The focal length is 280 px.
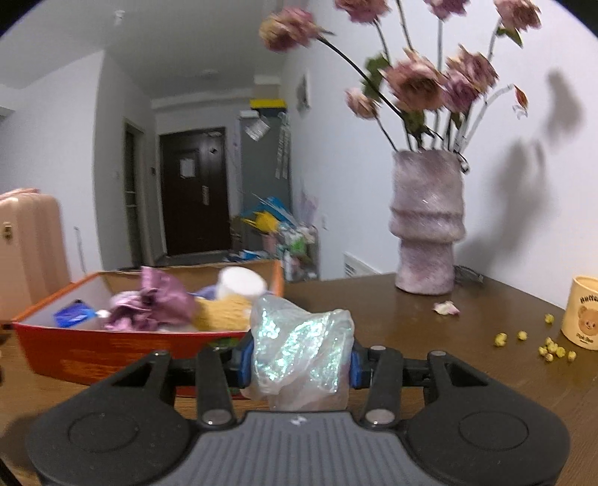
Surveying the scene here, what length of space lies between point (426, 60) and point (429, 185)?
0.196m

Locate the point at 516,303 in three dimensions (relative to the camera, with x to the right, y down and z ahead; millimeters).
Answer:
(364, 57, 362)

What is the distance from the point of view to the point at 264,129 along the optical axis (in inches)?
104.43

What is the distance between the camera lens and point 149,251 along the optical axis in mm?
3575

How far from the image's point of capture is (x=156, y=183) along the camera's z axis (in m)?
3.969

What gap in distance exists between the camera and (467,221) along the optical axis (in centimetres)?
57.1

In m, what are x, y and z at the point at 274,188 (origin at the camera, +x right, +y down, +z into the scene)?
(-0.264, -0.860, 2.855)

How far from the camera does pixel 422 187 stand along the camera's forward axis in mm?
385

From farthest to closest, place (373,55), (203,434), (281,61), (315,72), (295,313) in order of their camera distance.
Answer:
(281,61) → (315,72) → (373,55) → (295,313) → (203,434)

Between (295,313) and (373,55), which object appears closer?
(295,313)

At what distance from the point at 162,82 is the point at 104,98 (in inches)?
50.68

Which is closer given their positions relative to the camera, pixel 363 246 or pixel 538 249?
pixel 538 249

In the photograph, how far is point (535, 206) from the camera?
367mm

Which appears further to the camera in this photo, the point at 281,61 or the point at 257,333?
the point at 281,61

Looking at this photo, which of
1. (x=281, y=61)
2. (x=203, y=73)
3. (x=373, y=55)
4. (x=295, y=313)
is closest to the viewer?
(x=295, y=313)

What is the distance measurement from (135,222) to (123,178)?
756 millimetres

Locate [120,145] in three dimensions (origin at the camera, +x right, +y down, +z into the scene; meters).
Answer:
(-2.109, -1.465, 2.526)

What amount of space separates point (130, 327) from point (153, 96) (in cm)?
464.9

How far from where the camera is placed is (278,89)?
10.080 ft

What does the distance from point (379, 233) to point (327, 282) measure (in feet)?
2.051

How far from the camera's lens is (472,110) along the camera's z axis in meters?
0.458

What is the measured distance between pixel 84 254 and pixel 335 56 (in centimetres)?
269.7

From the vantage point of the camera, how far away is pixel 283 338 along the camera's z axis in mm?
115
